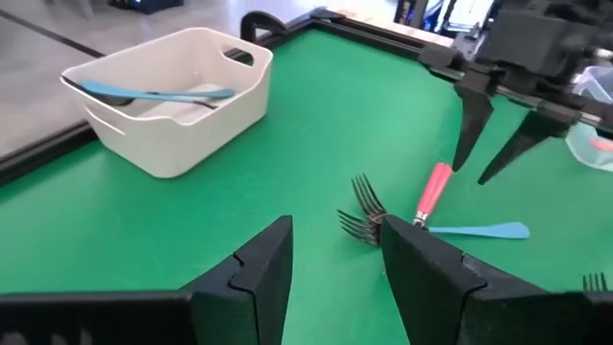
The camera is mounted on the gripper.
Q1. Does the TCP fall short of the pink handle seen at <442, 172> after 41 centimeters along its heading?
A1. no

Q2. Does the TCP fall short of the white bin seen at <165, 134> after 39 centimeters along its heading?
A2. no

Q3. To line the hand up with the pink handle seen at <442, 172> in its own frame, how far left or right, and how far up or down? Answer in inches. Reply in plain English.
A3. The sideways and vertical offset from the gripper's axis to the pink handle seen at <442, 172> is 5.6 inches to the right and 2.5 inches down.

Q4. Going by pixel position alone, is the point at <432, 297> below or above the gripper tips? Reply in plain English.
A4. The point at <432, 297> appears below the gripper tips in the image.

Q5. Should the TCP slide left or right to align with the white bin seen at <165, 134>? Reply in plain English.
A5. The lateral correction needed for the white bin seen at <165, 134> is to the left.

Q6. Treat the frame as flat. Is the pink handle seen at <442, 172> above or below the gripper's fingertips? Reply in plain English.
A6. In the frame, the pink handle seen at <442, 172> is above the gripper's fingertips.

